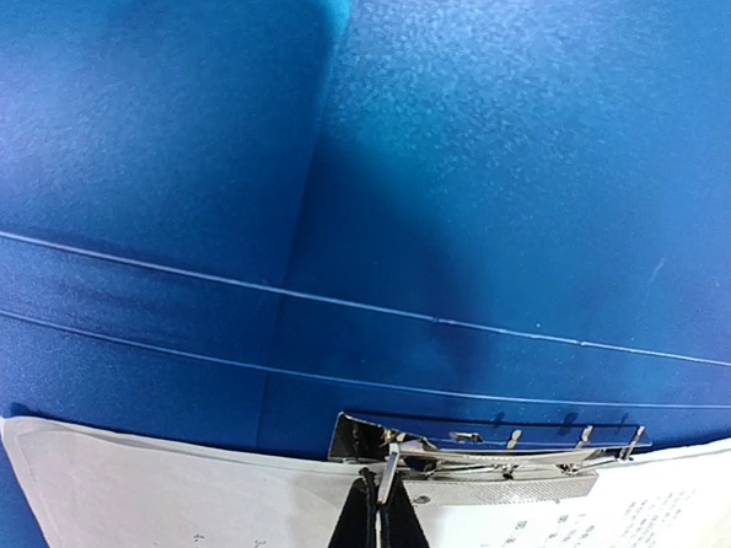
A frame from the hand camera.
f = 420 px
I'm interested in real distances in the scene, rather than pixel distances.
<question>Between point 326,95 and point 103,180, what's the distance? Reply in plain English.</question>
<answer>That's roughly 0.046 m.</answer>
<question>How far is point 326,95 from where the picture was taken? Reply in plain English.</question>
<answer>About 0.070 m from the camera.</answer>
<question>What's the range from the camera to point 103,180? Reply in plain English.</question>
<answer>0.070 m from the camera.</answer>
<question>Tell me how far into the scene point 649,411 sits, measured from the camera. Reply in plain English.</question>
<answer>About 0.111 m from the camera.</answer>
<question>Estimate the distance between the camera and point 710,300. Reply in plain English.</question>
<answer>It's 0.101 m away.</answer>
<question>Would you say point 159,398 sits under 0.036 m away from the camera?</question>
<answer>no</answer>
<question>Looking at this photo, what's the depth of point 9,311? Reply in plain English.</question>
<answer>0.075 m.</answer>
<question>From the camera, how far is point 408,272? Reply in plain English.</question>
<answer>Estimated at 0.084 m.</answer>
